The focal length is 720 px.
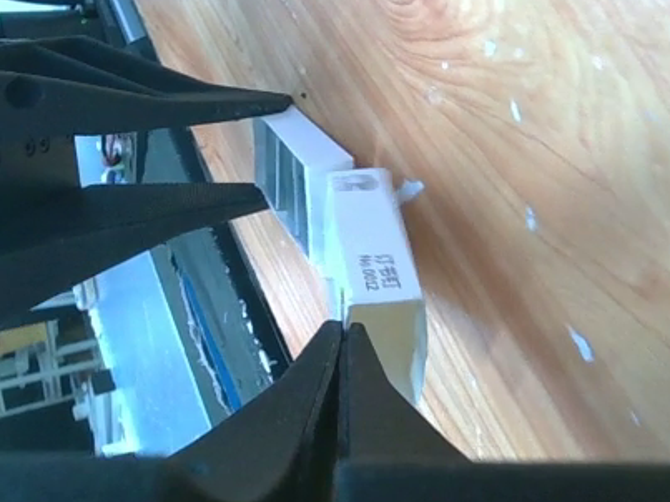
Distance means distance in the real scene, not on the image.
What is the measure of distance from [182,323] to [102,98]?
26.7cm

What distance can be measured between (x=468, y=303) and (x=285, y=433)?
8.5cm

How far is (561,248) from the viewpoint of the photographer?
13.3 cm

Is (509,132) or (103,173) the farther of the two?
(103,173)

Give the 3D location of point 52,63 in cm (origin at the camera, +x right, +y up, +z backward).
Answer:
(-8.5, 5.6, -21.9)

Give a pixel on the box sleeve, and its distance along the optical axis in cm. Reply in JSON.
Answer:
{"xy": [379, 283], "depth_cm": 14.6}

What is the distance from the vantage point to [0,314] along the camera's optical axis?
7.46 inches

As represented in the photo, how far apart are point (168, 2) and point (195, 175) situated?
8.5 cm

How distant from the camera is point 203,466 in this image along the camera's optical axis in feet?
0.25

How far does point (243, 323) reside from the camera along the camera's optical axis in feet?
1.10

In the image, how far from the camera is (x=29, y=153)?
224 mm

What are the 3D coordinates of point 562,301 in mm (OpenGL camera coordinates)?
(44, -10, -134)

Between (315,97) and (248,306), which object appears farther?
(248,306)

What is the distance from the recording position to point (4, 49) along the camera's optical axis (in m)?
0.21

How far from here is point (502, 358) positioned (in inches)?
6.13

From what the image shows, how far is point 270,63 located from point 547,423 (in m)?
0.16

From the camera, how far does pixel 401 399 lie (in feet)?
0.33

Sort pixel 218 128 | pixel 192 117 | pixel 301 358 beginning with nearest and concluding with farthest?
pixel 301 358, pixel 192 117, pixel 218 128
